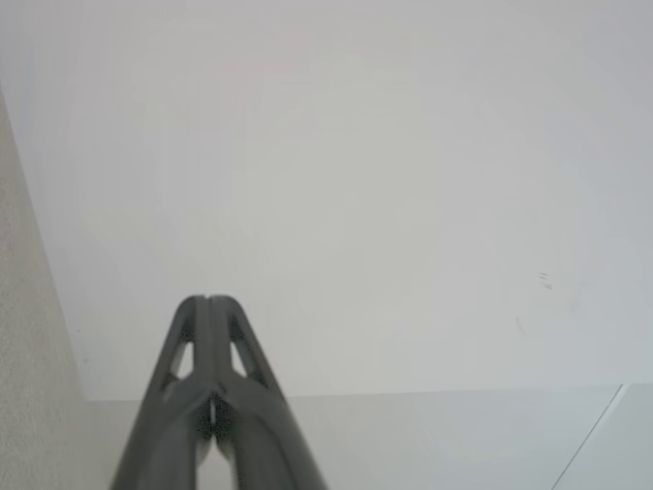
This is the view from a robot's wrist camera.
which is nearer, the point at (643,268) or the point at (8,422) The point at (8,422).
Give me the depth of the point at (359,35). Around 0.532 m.
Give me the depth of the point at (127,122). Around 0.553 m.
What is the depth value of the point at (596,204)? Around 0.671 m.
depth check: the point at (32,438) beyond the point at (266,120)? No.
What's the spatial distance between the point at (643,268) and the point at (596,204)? Around 0.147 m.
